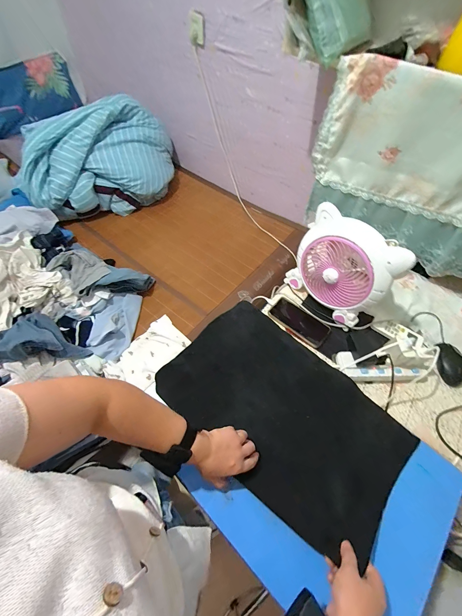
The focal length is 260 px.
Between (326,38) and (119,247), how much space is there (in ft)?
3.516

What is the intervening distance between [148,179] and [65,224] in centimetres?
46.2

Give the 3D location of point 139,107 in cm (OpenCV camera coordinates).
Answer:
(-43.0, -94.3, 120.9)

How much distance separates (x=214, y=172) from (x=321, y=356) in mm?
1289

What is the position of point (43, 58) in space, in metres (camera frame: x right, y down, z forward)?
(-1.014, -1.349, 1.389)

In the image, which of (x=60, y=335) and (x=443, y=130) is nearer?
(x=443, y=130)

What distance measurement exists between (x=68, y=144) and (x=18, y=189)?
0.343m

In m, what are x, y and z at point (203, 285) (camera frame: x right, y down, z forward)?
(-0.126, -0.105, 1.186)

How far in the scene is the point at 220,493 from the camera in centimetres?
47.4

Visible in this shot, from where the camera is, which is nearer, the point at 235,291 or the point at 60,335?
the point at 60,335

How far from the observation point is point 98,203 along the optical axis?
4.210 ft

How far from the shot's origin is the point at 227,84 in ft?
3.508

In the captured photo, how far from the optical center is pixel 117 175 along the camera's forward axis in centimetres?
120.9

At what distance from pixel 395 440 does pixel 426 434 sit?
9.2cm

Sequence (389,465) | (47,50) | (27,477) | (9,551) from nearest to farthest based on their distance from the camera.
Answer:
(9,551) < (27,477) < (389,465) < (47,50)

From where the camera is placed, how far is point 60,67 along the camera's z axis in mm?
1479

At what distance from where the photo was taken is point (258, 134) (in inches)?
46.32

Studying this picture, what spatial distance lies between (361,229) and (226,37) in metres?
0.977

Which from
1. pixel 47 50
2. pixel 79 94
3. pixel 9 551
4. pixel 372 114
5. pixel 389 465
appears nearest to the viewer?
pixel 9 551

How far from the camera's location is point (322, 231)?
631 millimetres

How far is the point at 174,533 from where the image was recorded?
0.333 meters

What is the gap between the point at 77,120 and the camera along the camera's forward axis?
110.6 cm

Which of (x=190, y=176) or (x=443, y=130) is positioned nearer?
(x=443, y=130)
